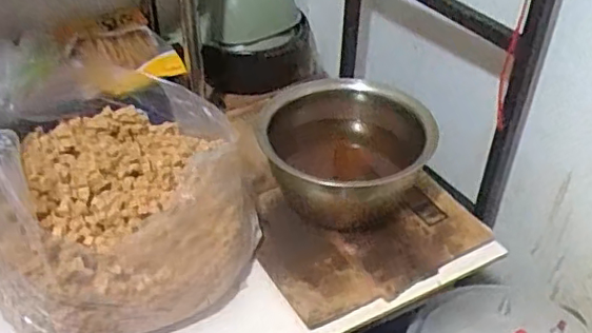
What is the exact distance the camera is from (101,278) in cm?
75.9

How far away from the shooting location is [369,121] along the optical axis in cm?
108.5

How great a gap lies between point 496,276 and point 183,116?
64.2cm

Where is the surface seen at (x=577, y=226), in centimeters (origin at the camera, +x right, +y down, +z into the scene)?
(47.3, 10.0, 105.1)

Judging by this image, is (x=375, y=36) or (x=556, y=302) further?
(x=375, y=36)

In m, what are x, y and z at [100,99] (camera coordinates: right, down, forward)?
(-0.330, -0.113, 1.084)

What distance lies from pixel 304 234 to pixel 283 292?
0.121m

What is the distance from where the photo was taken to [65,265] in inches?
29.38

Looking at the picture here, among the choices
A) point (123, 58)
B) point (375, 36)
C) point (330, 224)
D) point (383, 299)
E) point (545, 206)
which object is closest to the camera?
point (383, 299)

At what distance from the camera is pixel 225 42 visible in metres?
1.278

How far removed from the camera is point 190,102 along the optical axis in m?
0.991

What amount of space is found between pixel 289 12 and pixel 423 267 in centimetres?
64.4

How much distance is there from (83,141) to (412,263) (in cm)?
51.4

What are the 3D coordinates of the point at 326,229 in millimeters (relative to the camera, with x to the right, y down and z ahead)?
(48, 100, 1006)

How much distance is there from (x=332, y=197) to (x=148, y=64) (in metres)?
0.505

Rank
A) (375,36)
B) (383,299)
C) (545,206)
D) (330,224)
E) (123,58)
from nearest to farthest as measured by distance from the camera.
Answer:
(383,299), (330,224), (545,206), (123,58), (375,36)

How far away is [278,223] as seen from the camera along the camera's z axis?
104.4cm

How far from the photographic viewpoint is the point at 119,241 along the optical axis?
2.546 ft

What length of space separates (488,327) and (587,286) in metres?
0.228

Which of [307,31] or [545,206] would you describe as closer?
[545,206]

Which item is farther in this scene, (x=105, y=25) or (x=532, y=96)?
(x=105, y=25)

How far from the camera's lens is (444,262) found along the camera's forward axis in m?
0.951

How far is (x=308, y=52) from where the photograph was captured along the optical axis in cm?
133.4
